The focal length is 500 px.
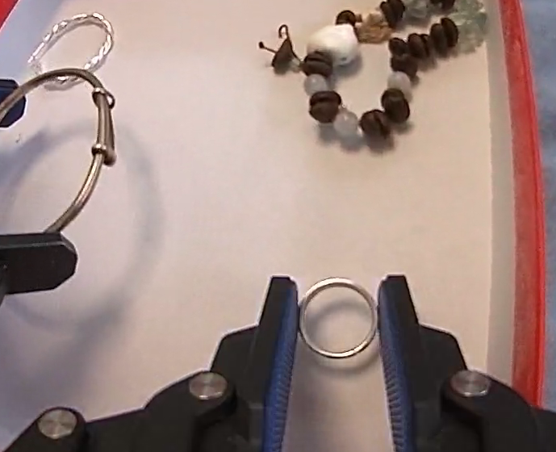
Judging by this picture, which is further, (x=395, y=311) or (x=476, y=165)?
(x=476, y=165)

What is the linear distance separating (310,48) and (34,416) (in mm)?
154

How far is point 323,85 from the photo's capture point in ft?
0.514

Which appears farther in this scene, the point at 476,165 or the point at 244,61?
the point at 244,61

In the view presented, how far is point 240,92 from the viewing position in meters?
0.169

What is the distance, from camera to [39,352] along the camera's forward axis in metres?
0.145

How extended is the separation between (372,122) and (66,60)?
137 mm

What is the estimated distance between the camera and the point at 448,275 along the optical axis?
5.11 inches

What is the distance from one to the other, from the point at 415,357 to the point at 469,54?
0.114 meters

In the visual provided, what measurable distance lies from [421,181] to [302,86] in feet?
0.176

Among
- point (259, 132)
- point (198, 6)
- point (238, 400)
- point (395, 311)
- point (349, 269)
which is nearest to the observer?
point (238, 400)

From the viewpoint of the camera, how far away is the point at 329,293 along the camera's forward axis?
0.136 metres

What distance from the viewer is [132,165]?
0.541 ft

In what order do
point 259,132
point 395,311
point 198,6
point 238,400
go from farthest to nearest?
point 198,6, point 259,132, point 395,311, point 238,400

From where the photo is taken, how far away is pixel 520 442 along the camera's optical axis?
0.064 metres

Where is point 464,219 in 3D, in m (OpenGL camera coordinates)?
(0.053, 0.001, -0.135)

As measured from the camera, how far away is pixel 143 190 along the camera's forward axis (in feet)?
0.527

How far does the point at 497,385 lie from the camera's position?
0.077 metres

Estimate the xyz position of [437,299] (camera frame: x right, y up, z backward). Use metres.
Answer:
(0.042, -0.020, -0.128)

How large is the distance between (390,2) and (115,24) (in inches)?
4.65

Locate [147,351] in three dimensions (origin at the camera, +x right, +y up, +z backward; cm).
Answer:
(-3.9, -3.7, -13.9)

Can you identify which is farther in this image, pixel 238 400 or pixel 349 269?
pixel 349 269

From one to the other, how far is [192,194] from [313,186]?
1.52 inches
